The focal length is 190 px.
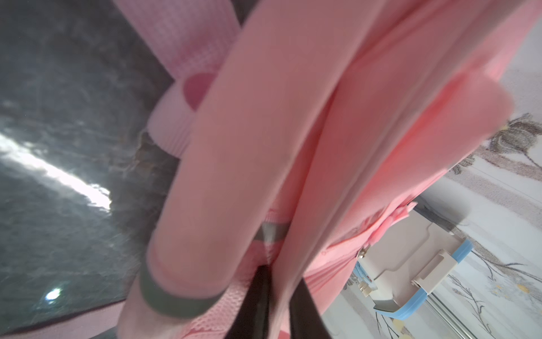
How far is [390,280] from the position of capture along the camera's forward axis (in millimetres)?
437

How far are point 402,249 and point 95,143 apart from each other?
58.2cm

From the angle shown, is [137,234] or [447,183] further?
[447,183]

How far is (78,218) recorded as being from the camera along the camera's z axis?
0.08 meters

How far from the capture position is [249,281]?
0.09 meters

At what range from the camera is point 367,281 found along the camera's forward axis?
502mm

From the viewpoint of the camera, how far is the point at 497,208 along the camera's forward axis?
0.40 meters

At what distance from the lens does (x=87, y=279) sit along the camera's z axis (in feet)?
0.33

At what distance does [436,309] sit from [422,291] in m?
0.55

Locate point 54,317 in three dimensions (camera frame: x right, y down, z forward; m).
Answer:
(-0.117, 0.075, 0.101)

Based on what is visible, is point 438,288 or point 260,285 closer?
point 260,285

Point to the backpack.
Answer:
(264, 117)

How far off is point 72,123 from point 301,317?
0.10 meters

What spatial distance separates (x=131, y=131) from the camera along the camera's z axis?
66 mm

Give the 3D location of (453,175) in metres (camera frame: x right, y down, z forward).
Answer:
(0.417, 0.016, 0.439)

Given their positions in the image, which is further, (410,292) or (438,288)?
(438,288)

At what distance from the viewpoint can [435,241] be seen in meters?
0.45

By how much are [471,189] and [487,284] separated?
0.32 meters
